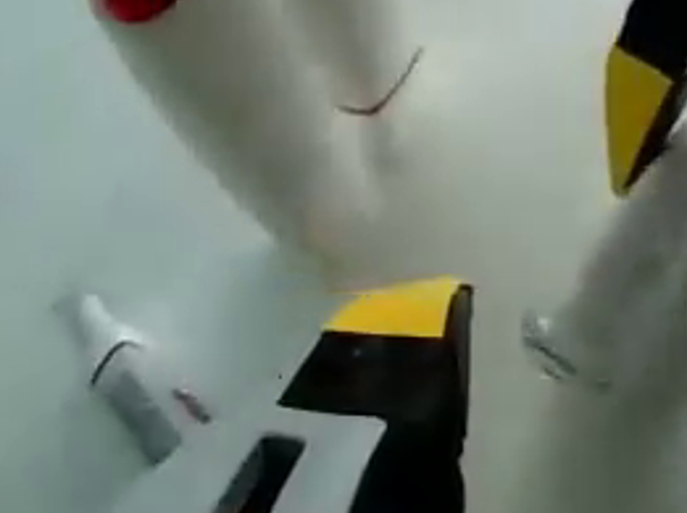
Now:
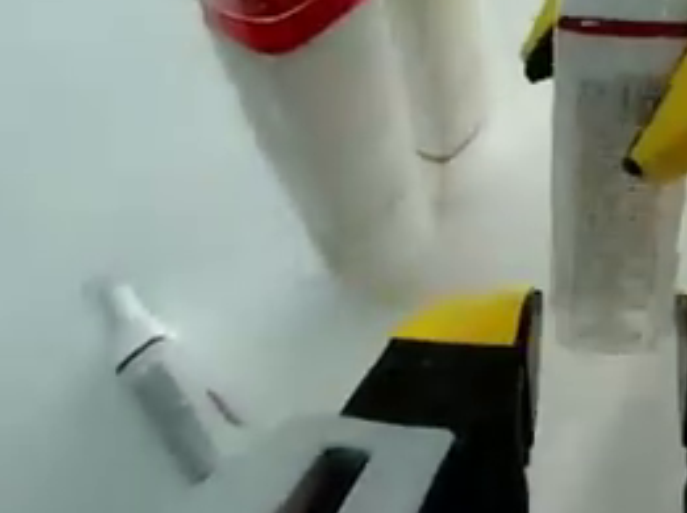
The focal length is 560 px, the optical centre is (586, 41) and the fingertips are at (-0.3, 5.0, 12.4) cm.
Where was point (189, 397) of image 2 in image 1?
[155, 400]
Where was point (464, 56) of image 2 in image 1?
out of view
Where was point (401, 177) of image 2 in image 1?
[322, 136]
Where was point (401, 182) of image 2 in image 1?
[323, 142]
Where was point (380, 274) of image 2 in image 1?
[321, 243]
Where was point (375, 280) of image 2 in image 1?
[318, 250]
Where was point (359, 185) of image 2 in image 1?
[271, 149]
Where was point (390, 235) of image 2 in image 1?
[322, 201]
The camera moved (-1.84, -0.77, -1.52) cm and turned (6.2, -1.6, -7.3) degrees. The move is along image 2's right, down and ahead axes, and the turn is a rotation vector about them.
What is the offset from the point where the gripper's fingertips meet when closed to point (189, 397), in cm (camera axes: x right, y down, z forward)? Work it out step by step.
Match in image 1: (155, 400)
Lens distortion: too large to triangulate
Depth ≈ 10.9 cm
Right of the camera ≈ -11.9 cm
Down from the camera ≈ 10.7 cm
From the fingertips = (right, down, depth) − fingertips = (-11.9, 10.7, 10.9) − (-0.3, 5.0, 12.4) = (-11.6, 5.7, -1.5) cm
Between the fingers? no
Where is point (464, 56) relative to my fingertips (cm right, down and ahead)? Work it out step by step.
Match in image 1: out of view, so can't triangulate
Depth ≈ 17.2 cm
Right of the camera = (x − centre x) × depth ÷ focal length = (464 − 586) × 17.2 ÷ 560 = -3.7 cm
Down from the camera = (y − centre y) × depth ÷ focal length = (56 − 41) × 17.2 ÷ 560 = 0.5 cm
From the fingertips = (right, down, depth) − fingertips = (-3.7, 0.5, 17.2) − (-0.3, 5.0, 12.4) = (-3.4, -4.5, 4.8) cm
Between the fingers? no
